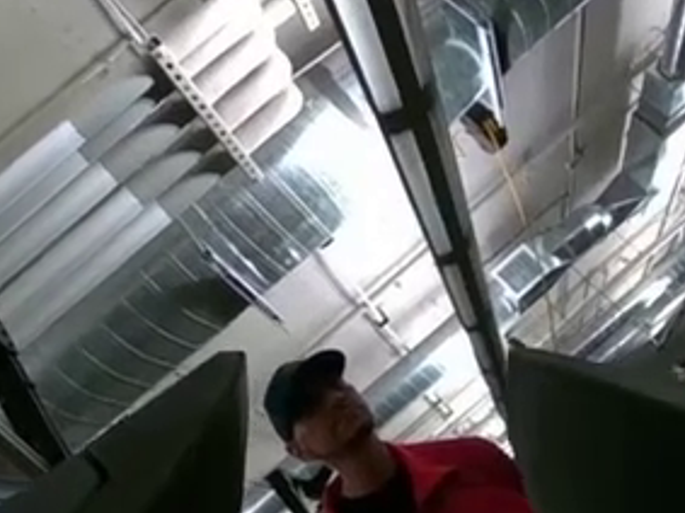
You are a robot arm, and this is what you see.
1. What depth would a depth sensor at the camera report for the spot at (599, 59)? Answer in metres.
4.45
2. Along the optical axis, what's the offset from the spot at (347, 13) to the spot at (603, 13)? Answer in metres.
2.22
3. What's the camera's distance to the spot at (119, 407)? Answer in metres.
3.28
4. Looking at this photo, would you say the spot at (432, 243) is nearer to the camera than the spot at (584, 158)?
yes
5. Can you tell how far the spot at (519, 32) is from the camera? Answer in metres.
2.96
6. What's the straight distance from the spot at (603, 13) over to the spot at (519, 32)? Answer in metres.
1.41
